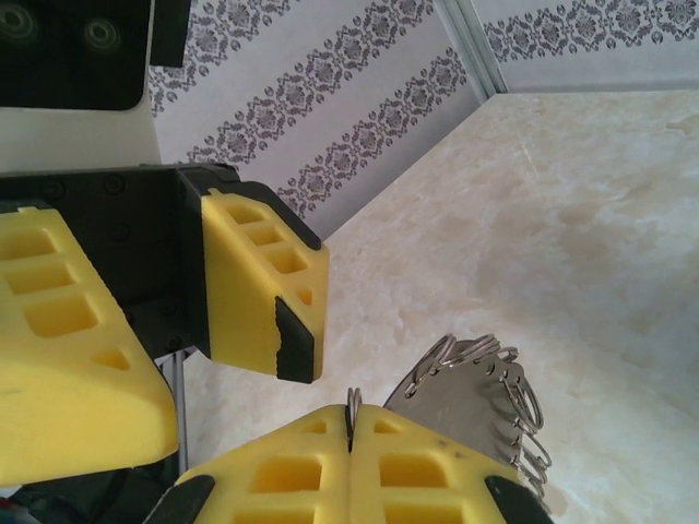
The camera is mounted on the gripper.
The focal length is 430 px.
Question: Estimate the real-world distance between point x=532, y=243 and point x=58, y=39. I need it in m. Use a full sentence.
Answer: Measured in 3D, the distance from point x=532, y=243 to point x=58, y=39 is 0.421 meters.

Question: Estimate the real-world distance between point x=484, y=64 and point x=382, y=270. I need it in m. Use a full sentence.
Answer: Measured in 3D, the distance from point x=484, y=64 to point x=382, y=270 is 0.452 meters.

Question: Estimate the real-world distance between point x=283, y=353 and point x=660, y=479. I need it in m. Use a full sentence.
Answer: Measured in 3D, the distance from point x=283, y=353 to point x=660, y=479 is 0.257 meters.

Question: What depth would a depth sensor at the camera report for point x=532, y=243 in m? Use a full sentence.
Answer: The z-distance from the camera to point x=532, y=243 is 0.437 meters.

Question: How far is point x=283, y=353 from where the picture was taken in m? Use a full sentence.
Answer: Point x=283, y=353 is at a depth of 0.111 meters.

